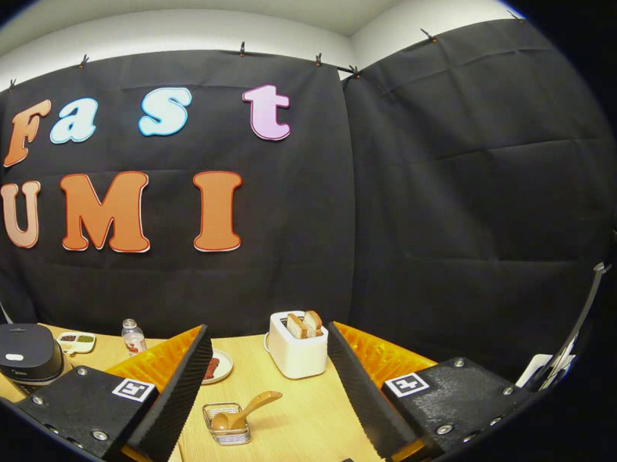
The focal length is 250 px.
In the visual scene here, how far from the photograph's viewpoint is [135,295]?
61.7 cm

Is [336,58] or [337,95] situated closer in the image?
[337,95]

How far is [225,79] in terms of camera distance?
0.692m

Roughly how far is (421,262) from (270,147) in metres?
0.651

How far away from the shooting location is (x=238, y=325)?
30.22 inches

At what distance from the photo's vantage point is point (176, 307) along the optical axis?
2.227ft

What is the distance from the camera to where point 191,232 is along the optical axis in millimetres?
690

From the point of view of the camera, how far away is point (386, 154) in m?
0.815

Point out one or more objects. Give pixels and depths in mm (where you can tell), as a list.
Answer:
- small clear bottle (132, 337)
- small divided dish (76, 340)
- wire chopstick holder (226, 424)
- white toaster (297, 348): 483 mm
- white plate (221, 369): 508 mm
- dark rice cooker (23, 352)

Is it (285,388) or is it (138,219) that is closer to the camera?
(285,388)

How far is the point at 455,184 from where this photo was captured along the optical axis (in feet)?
1.992

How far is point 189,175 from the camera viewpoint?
67.5cm

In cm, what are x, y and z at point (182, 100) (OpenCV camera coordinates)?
(-41.0, -51.3, 63.4)

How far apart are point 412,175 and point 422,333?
56.9cm

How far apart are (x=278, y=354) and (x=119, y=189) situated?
721 millimetres

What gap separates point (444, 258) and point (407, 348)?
0.348 m

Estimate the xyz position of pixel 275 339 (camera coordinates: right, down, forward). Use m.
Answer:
(-0.071, 0.318, 0.561)

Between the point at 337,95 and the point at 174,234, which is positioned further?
the point at 337,95
